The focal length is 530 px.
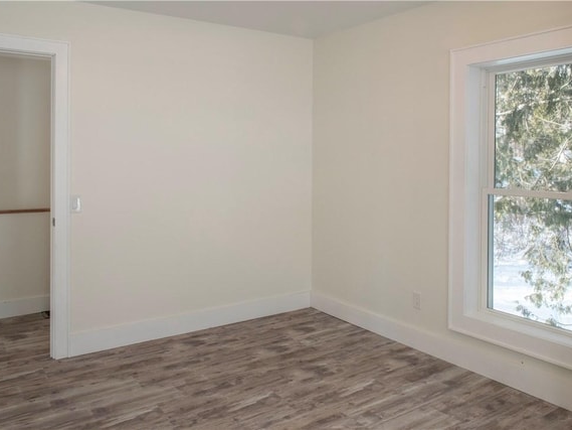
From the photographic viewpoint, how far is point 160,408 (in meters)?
2.89

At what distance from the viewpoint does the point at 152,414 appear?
9.25ft

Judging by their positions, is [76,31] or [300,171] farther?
[300,171]

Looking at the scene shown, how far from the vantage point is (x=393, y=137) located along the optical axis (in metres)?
3.88

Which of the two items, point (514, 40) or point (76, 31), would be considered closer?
point (514, 40)

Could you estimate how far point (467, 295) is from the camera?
343 centimetres

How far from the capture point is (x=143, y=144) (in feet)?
12.6

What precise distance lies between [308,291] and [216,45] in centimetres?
225

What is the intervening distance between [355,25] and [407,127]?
3.23 feet

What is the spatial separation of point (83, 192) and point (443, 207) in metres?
2.46

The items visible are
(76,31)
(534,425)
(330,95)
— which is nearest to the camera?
(534,425)

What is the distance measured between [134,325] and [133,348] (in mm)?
178

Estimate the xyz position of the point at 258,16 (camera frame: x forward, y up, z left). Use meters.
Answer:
(3.88, 1.46, 0.20)

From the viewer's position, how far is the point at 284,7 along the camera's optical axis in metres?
3.64

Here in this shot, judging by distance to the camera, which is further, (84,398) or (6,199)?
(6,199)

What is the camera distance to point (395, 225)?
154 inches

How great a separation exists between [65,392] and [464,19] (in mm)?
3318

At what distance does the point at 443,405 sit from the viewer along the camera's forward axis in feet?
9.53

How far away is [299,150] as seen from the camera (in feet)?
15.2

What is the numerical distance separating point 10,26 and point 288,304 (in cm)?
295

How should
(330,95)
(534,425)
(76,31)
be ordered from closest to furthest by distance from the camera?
(534,425) → (76,31) → (330,95)

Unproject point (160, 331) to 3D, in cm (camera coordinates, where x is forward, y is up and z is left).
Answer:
(401, -88, 95)

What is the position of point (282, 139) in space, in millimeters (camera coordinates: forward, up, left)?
(4544, 650, 26)
